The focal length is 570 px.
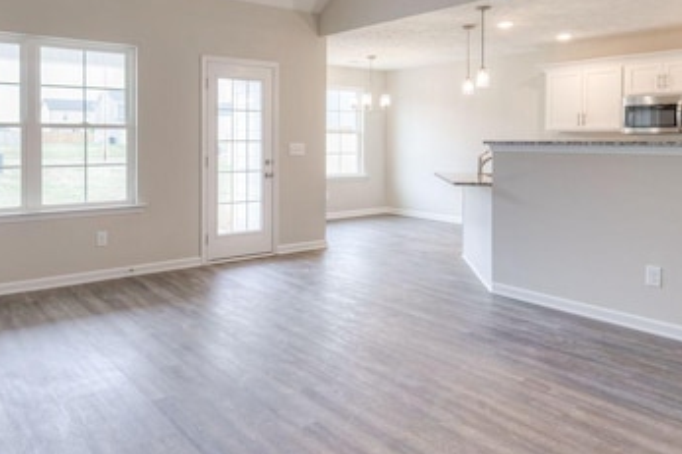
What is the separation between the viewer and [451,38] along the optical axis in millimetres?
6612

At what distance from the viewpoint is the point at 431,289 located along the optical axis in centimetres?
511

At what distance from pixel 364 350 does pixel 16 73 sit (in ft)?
11.8

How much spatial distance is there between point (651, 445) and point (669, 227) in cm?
176

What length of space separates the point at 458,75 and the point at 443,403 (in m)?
6.57

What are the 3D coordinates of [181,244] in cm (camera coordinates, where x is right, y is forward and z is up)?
(-161, 563, -16)

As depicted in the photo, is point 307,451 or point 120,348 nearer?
point 307,451

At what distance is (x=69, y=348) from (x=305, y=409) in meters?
1.65

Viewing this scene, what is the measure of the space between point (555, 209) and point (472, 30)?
2.58 m

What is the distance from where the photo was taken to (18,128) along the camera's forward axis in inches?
177

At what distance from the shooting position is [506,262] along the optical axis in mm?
4918

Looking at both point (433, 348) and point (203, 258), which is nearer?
point (433, 348)

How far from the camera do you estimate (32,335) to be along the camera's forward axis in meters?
3.72

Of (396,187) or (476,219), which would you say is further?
(396,187)

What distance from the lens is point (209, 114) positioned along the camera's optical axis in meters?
5.61

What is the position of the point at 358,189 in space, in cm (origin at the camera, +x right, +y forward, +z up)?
(25, 954, 66)

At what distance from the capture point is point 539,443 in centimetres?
271

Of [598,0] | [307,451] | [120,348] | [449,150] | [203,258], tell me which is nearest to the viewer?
[307,451]

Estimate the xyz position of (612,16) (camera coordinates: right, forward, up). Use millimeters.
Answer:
(2550, 5501, 2025)

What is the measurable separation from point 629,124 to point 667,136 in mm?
357

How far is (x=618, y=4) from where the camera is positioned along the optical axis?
501cm

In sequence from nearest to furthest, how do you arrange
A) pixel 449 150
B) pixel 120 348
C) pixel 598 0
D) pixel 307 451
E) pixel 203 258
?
1. pixel 307 451
2. pixel 120 348
3. pixel 598 0
4. pixel 203 258
5. pixel 449 150

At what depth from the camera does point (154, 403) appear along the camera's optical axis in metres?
2.88
